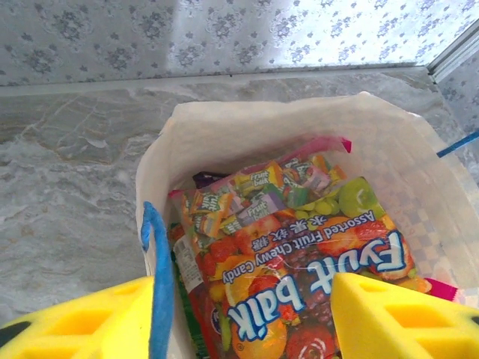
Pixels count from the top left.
How far is the fruit-print packet at pixel (270, 271) from where the fingertips are? (Unit: inches) Return JSON. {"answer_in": 6.5}
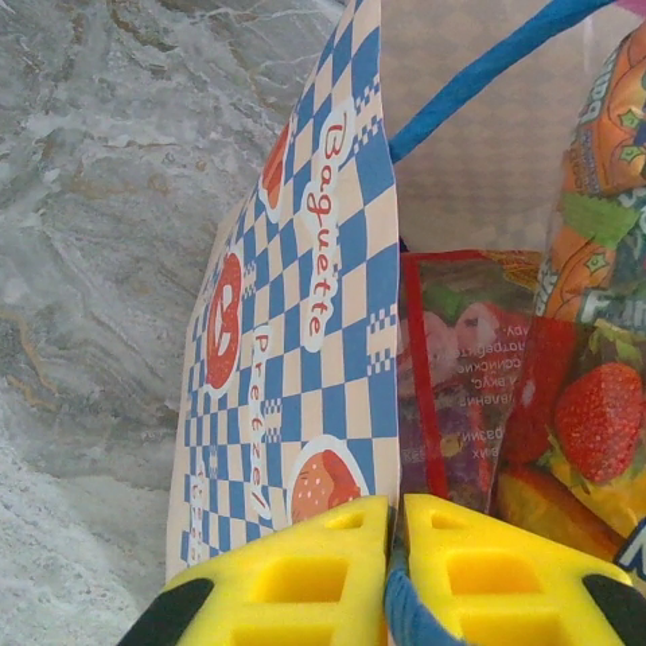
How far is the fruit-print packet at pixel (464, 299) from where the fingertips are? (Unit: inches) Return JSON. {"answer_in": 6.5}
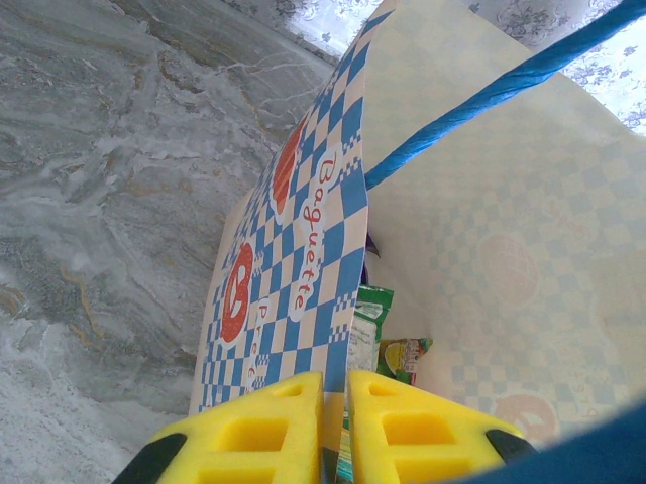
How far is the green packet at pixel (370, 308) from where the fingertips are? (Unit: inches) Return JSON. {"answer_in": 8.4}
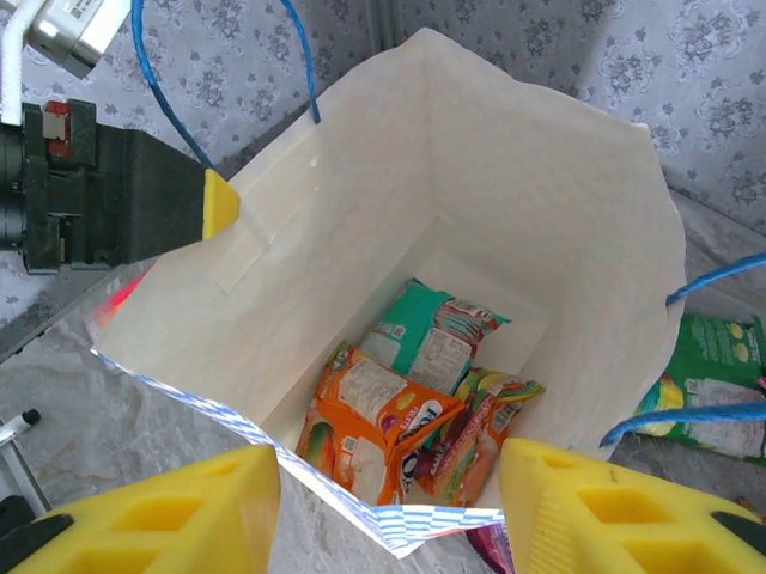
How far is the paper bag at pixel (456, 176) from where the fingertips are? (Unit: inches) Return JSON. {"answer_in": 13.3}
